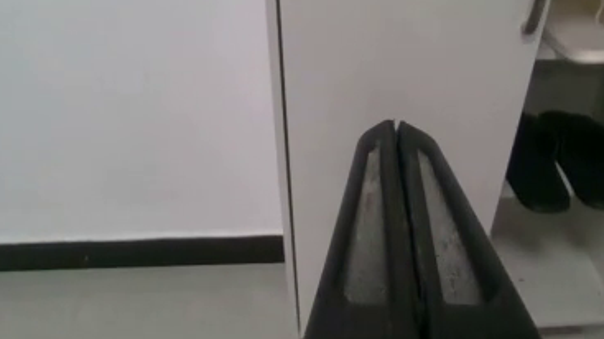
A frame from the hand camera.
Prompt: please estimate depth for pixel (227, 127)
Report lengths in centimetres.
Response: 78.0 cm

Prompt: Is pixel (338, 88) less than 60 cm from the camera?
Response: yes

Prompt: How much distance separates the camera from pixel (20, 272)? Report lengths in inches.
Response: 37.3 in

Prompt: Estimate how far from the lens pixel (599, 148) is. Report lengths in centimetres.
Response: 65.3 cm

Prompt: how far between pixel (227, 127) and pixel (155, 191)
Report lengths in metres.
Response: 0.169 m

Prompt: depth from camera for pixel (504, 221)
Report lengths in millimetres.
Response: 830 mm

